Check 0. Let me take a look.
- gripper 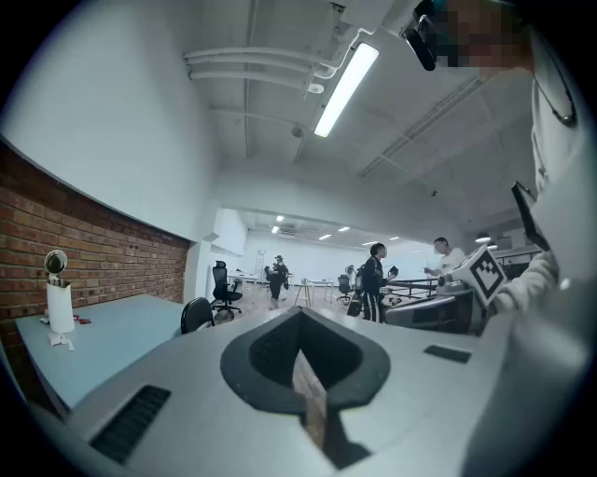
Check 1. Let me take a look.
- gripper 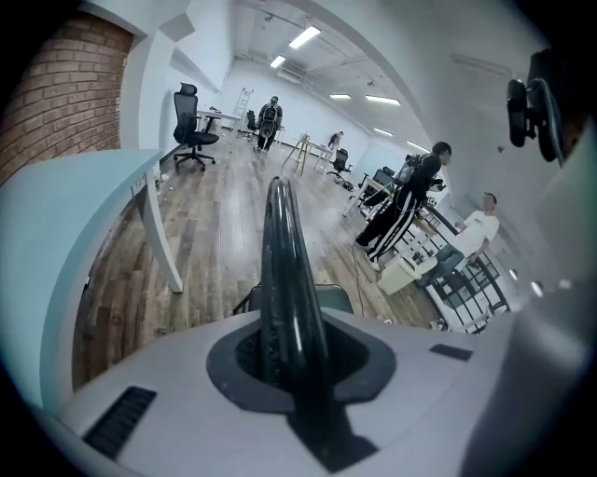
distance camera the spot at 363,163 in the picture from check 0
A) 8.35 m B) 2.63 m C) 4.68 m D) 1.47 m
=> B)
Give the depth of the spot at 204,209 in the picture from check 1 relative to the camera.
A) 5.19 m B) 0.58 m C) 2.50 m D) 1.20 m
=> D)
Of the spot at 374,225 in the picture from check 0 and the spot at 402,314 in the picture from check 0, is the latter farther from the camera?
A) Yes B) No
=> B)
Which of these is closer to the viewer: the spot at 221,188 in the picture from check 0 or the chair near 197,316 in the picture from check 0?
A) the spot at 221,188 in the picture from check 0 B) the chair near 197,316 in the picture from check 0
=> B)
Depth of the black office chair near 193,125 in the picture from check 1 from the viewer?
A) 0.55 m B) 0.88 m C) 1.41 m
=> C)
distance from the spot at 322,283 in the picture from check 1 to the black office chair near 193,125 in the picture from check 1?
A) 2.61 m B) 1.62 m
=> A)
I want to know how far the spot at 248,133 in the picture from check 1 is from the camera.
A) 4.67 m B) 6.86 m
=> A)
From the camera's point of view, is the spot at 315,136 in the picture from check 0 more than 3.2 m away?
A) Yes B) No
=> B)
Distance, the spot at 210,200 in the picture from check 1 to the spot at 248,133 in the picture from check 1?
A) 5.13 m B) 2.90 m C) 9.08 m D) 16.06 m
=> A)
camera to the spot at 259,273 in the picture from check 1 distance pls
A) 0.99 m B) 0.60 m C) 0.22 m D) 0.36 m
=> A)
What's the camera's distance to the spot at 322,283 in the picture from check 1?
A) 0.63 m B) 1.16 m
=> B)
